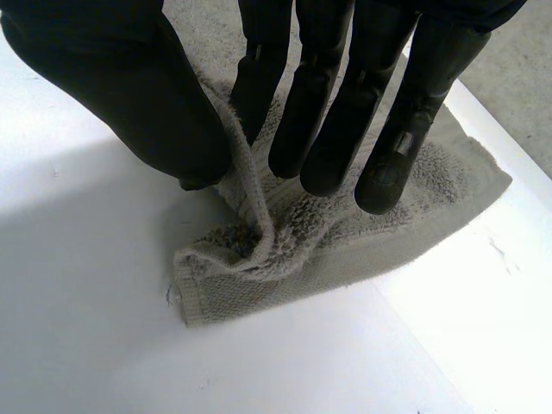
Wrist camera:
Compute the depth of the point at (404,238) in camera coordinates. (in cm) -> Somewhere near 21 centimeters.
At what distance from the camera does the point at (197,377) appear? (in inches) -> About 4 inches.
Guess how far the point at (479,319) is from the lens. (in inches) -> Its depth is about 8 inches.
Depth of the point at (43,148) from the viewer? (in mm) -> 114 millimeters or so.
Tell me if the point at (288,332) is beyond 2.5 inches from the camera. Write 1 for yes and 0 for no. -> 1
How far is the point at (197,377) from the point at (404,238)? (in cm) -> They're about 15 centimeters apart.
